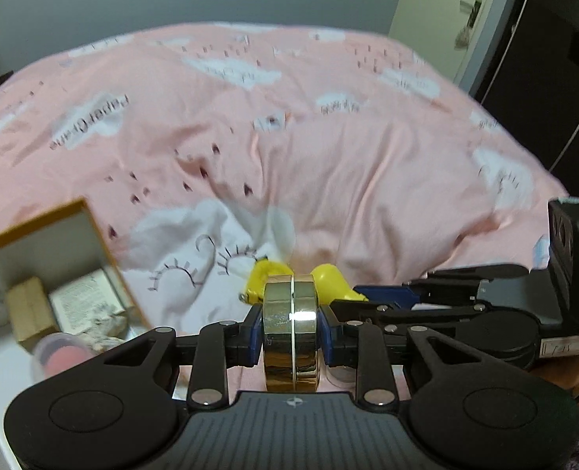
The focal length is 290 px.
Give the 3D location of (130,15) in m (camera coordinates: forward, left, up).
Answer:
(1.208, 0.961, 1.331)

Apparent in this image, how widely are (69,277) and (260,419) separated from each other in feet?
0.946

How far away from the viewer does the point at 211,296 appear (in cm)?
29.3

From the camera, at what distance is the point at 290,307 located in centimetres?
13.2

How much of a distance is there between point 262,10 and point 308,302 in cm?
212.6

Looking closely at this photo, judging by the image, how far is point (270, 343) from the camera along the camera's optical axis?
125 mm

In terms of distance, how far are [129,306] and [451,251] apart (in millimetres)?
319

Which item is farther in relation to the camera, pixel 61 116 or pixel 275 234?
pixel 61 116

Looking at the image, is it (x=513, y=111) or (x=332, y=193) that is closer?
(x=332, y=193)

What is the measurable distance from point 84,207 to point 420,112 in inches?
28.52

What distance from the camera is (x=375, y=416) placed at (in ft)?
0.170

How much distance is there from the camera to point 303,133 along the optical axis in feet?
1.143

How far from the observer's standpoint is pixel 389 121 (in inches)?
13.92

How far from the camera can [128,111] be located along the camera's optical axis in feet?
1.361

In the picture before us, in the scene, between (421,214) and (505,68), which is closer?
(421,214)

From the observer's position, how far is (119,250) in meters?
0.276

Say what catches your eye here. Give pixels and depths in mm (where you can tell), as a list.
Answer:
- small tan carton (29,313)
- pink duvet (352,167): 320 mm
- round gold case (290,317): 128 mm
- printed leaflet (82,301): 227 mm
- open orange-rimmed box (96,230): 193 mm

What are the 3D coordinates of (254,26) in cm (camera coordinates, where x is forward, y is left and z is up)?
(97.1, 14.3, 84.8)
